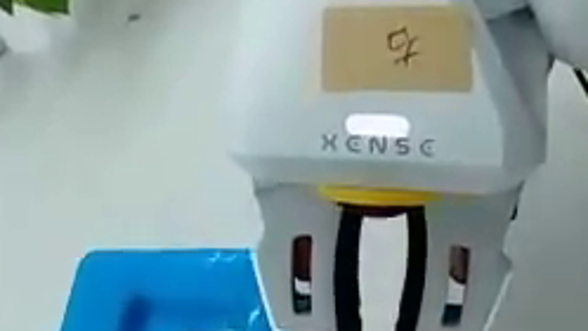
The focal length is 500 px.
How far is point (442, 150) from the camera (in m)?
0.085
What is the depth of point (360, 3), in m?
0.085
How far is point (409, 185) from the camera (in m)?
0.090
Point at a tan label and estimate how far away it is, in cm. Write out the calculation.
Pixel: (379, 50)
Edges: (324, 48), (471, 48)
Span in the image = 471 - 324 = 147 px
True span ≈ 2.6 cm
Depth = focal length × true span / span in the image = 500 × 2.6 / 147 = 8.8 cm
